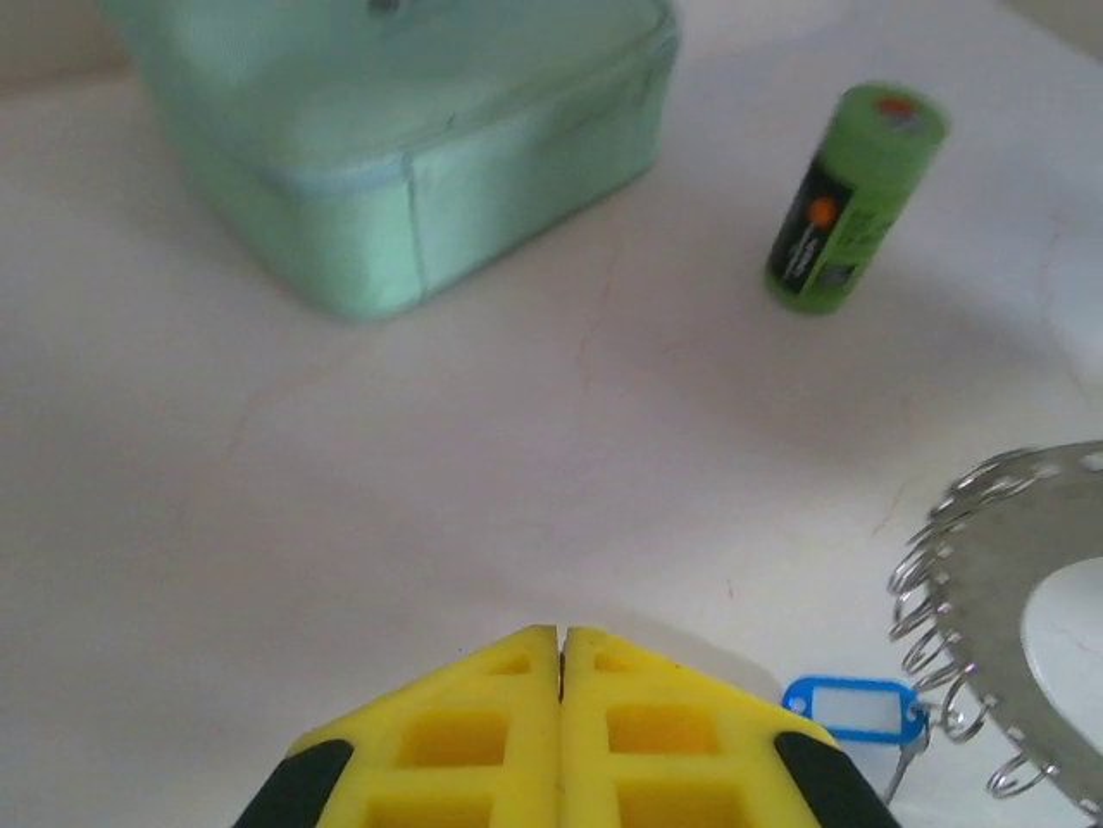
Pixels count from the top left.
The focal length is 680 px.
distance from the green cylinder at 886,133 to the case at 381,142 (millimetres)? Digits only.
219
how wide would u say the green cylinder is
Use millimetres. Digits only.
47
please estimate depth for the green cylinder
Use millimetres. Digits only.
294
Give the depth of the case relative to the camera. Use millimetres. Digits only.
285
